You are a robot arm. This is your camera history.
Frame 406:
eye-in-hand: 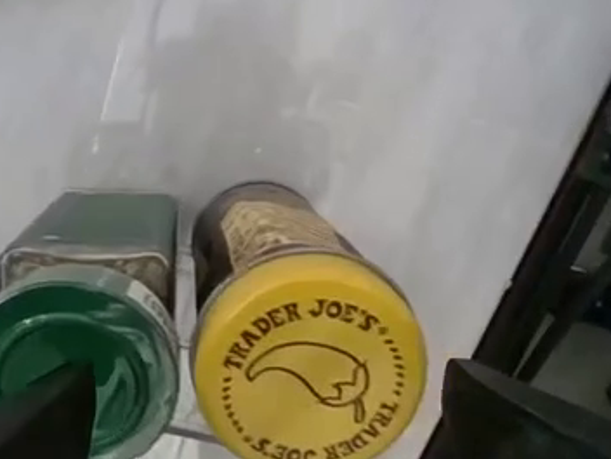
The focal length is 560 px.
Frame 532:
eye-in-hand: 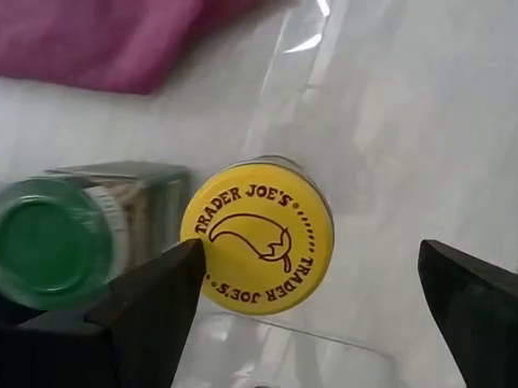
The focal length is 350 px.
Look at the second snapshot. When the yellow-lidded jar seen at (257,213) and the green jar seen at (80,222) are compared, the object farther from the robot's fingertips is the green jar.
